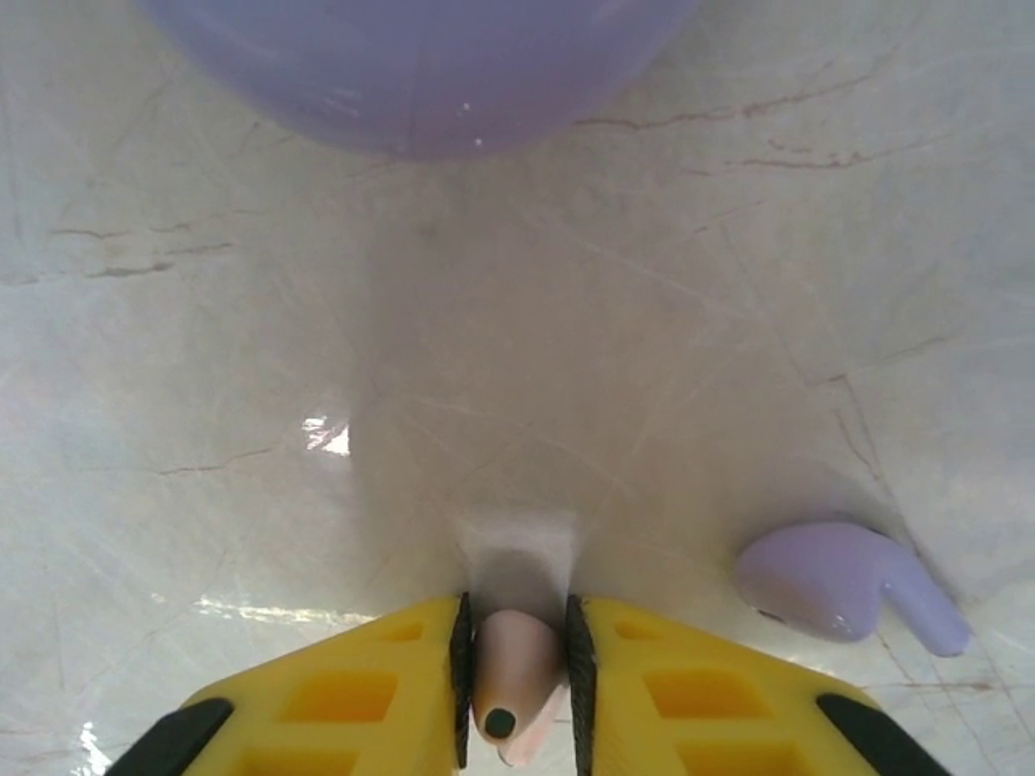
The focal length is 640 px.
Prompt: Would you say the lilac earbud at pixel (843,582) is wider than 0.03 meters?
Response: No.

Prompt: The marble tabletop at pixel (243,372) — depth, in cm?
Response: Somewhere near 7.7 centimeters.

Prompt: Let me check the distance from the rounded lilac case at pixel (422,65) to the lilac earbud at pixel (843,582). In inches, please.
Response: Around 2.8 inches.

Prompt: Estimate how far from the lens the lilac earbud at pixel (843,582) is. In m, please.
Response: Its depth is about 0.073 meters.

